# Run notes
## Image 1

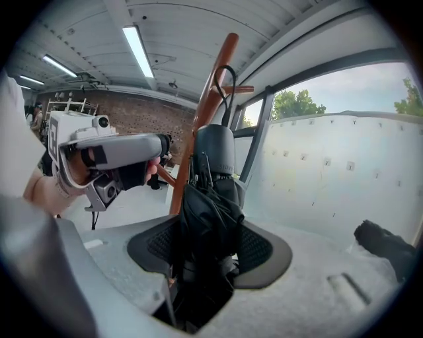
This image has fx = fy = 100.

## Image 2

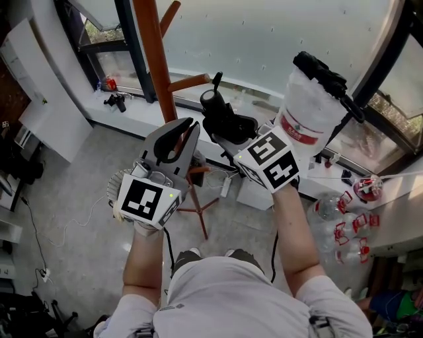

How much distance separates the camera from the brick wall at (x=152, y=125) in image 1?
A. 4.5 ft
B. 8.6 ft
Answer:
B. 8.6 ft
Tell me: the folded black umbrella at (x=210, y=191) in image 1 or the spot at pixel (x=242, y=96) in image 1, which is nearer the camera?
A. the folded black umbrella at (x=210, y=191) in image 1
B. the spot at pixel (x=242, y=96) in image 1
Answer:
A. the folded black umbrella at (x=210, y=191) in image 1
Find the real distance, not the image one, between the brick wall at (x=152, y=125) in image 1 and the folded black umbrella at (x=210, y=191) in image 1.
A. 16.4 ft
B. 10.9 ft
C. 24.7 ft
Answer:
B. 10.9 ft
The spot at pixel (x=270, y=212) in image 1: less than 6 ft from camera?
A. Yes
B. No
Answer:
A. Yes
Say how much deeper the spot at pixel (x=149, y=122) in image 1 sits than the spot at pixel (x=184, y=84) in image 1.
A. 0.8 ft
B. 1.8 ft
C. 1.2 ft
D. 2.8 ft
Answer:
B. 1.8 ft
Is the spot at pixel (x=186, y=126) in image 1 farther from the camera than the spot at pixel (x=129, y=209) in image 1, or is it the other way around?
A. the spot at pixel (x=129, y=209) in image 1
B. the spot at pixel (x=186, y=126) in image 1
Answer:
B. the spot at pixel (x=186, y=126) in image 1
